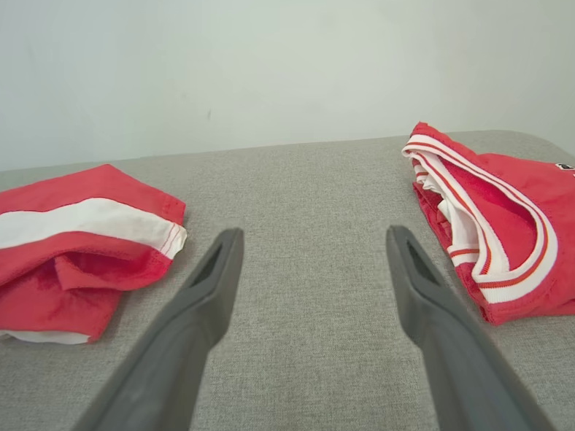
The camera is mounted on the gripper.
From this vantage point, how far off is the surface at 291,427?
7.1 inches.
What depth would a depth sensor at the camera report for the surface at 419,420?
6.7 inches.
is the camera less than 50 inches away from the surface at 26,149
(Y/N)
Y.
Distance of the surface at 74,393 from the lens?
8.3 inches.
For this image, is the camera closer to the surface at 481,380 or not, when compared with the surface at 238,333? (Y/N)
Y.
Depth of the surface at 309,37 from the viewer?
23.3 inches.
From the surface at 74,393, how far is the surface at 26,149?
26.3 inches.
